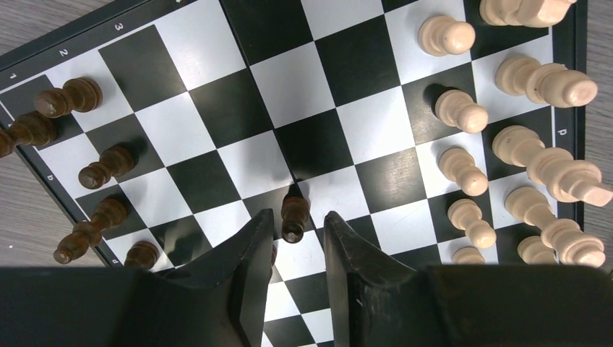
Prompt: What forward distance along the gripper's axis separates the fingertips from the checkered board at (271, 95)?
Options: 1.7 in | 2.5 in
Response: 1.7 in

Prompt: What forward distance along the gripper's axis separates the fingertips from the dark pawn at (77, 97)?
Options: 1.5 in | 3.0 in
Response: 1.5 in

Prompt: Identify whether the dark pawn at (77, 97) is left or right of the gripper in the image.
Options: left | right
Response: left

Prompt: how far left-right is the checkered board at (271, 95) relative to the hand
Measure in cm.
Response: Left: 1.2 cm.

